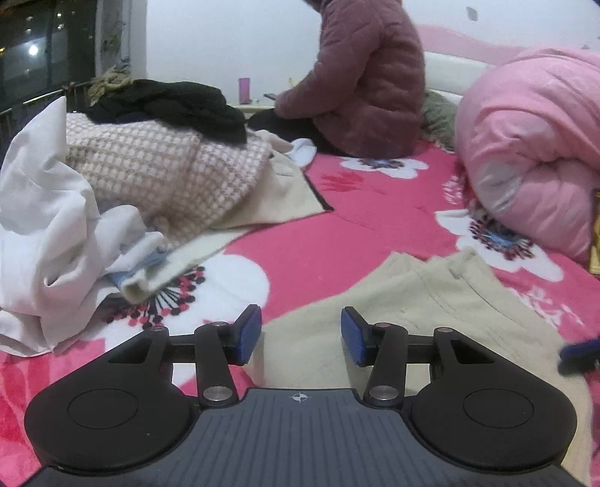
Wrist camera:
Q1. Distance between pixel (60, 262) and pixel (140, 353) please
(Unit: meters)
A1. about 0.177 m

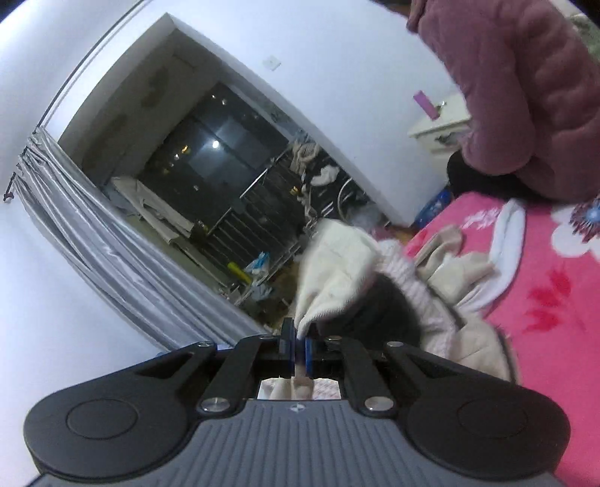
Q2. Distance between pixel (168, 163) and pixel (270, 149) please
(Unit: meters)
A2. about 1.255 m

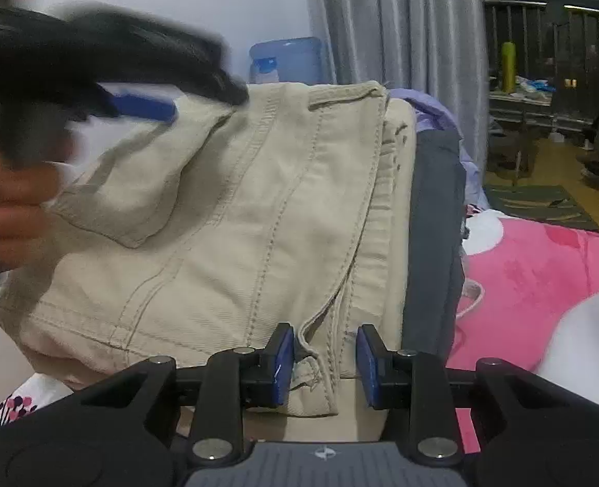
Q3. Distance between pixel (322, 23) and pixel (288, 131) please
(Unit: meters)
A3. about 1.230 m

